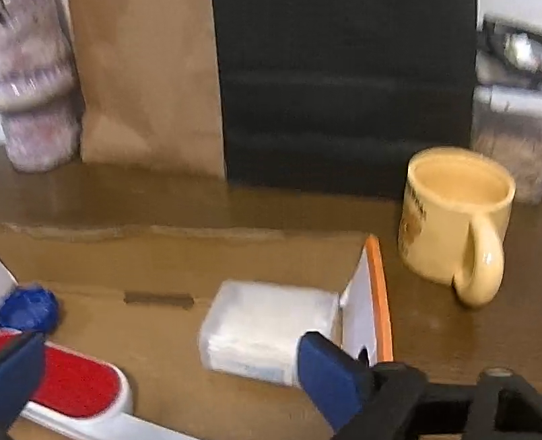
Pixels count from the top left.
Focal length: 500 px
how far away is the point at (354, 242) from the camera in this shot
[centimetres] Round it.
35 centimetres.
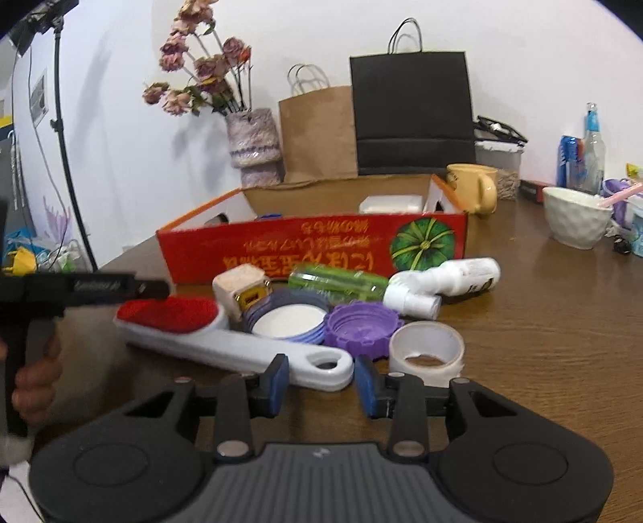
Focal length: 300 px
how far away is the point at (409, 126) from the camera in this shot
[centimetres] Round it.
52 centimetres.
